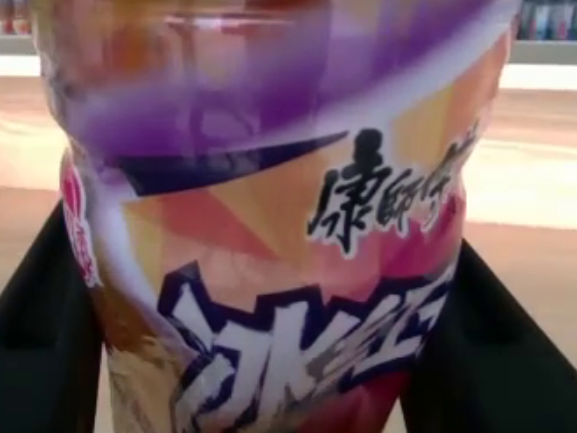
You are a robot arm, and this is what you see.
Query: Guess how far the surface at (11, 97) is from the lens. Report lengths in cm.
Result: about 60 cm
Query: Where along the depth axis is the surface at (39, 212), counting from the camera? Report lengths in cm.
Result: about 59 cm
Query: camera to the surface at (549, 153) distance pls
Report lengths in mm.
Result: about 553 mm
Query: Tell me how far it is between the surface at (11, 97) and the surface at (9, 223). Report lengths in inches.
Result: about 6 in
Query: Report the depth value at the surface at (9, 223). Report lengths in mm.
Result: about 557 mm
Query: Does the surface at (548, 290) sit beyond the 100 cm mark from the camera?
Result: no
